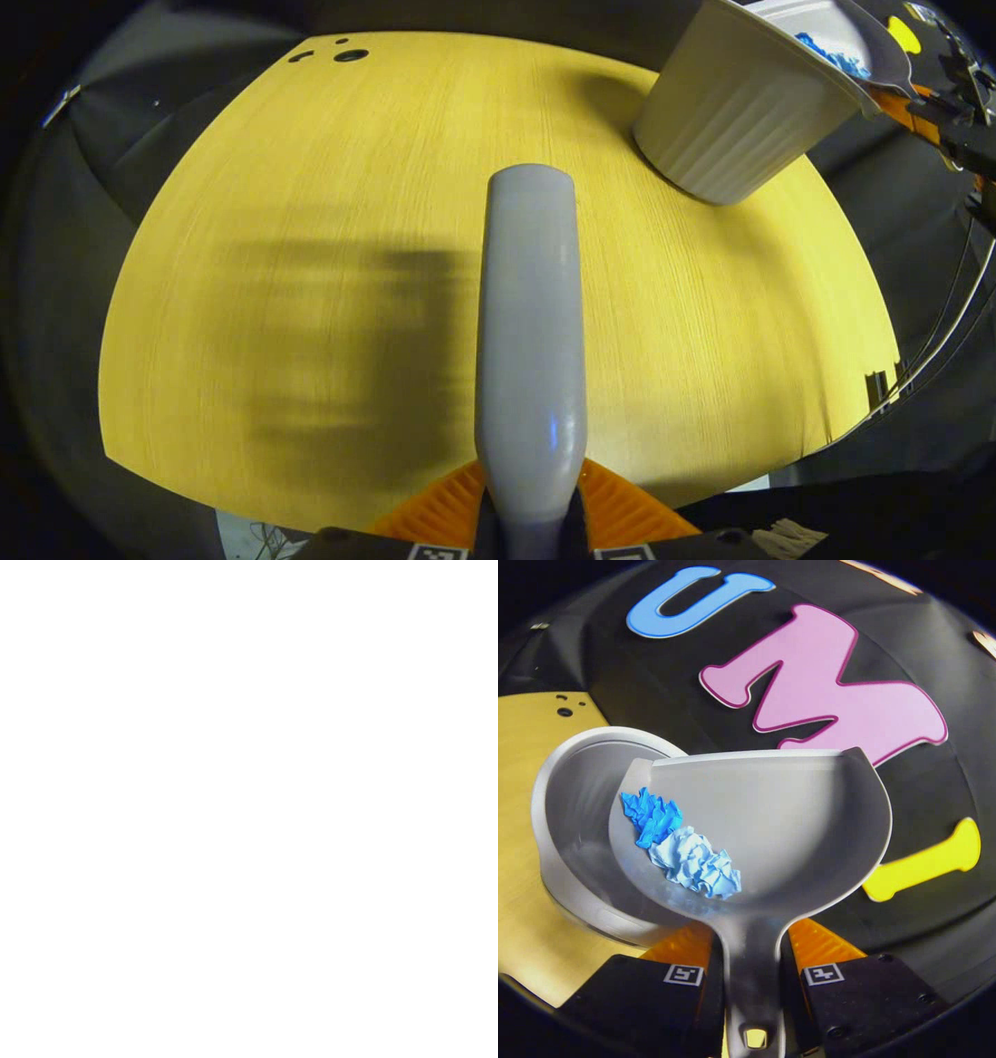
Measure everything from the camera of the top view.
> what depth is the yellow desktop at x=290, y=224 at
10.1in
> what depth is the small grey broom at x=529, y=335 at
4.4in
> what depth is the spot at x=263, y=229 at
9.9in
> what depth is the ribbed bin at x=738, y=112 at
9.1in
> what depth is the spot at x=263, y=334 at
8.4in
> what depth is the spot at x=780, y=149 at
9.2in
